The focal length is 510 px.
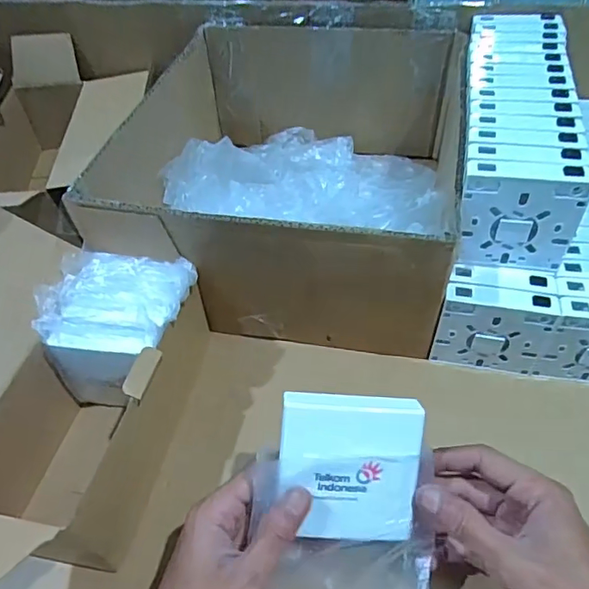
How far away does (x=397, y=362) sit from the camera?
0.469 meters

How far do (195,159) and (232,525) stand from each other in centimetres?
36.3

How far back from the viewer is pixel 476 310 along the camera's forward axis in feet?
1.333

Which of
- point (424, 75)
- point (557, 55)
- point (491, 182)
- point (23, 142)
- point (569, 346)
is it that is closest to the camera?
point (491, 182)

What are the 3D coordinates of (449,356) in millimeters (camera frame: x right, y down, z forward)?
(138, 56, 455)

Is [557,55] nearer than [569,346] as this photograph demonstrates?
No

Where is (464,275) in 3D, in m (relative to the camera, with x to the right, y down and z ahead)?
(0.140, -0.015, 0.418)

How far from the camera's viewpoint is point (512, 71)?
450 mm

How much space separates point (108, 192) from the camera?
439 millimetres

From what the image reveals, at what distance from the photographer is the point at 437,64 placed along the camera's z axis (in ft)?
1.882

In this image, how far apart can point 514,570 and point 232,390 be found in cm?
25.7

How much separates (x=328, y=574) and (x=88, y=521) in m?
0.169

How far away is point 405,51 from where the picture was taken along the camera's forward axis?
573 mm

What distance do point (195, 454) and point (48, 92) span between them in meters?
0.541

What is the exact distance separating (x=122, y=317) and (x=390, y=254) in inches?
8.18

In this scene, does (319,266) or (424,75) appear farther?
(424,75)

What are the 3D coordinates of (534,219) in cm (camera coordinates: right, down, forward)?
(18.0, -5.6, 38.2)

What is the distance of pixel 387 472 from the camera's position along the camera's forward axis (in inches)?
12.18

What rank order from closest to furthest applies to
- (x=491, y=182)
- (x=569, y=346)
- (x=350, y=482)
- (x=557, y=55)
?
(x=350, y=482) → (x=491, y=182) → (x=569, y=346) → (x=557, y=55)

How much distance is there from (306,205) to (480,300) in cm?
18.3

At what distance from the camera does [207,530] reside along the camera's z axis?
29.9 centimetres

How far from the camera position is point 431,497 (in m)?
0.305

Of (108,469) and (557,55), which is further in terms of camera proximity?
(557,55)
